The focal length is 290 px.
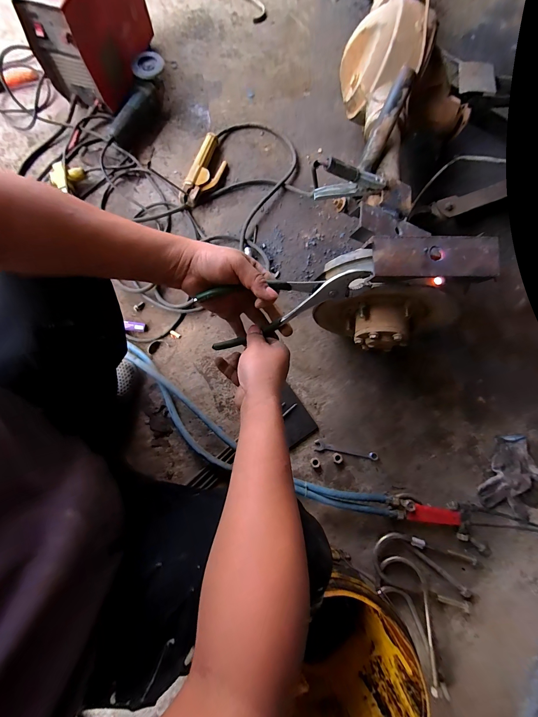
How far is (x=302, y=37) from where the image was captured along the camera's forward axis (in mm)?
970

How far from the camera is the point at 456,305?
0.558 meters

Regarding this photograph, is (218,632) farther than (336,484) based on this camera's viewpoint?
No

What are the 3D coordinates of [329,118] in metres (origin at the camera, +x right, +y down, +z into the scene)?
(0.183, -0.728, 0.873)

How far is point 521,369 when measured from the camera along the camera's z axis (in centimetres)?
72.9

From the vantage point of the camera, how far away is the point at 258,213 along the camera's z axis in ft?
2.720

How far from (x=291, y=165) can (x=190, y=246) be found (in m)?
0.693

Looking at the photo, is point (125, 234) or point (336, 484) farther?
point (336, 484)

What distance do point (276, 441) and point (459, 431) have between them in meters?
0.635

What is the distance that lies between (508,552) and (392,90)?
103.8 centimetres

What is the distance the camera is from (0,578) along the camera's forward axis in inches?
7.37

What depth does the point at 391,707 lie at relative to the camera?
1.460 ft

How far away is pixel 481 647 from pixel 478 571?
0.653ft

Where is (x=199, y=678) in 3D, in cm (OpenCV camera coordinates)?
(-5.2, 23.8, 21.4)

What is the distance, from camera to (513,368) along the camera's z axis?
2.422 ft

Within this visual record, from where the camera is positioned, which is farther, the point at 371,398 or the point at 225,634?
the point at 371,398

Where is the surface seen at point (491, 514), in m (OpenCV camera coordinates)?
(0.505, 0.354, 0.652)

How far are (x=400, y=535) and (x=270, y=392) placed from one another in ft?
1.837

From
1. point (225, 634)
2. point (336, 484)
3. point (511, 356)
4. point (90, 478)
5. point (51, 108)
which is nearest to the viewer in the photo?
point (225, 634)

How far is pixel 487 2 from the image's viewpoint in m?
0.993

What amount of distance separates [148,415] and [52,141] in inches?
34.74

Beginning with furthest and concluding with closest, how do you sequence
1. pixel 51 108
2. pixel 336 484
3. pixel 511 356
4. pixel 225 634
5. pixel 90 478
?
pixel 51 108 → pixel 511 356 → pixel 336 484 → pixel 90 478 → pixel 225 634

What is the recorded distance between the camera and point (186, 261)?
0.353 m
